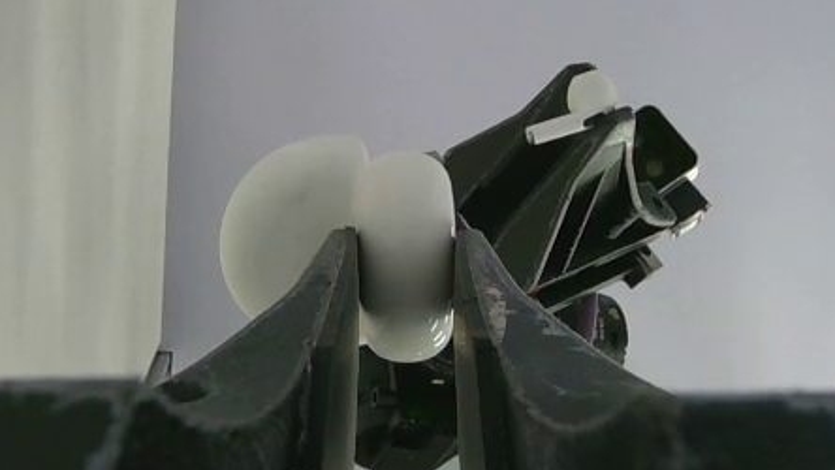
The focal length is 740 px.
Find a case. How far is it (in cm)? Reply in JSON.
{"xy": [369, 241], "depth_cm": 13.8}
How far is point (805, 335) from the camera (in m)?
1.002
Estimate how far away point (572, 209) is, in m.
0.264
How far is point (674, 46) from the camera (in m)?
0.886
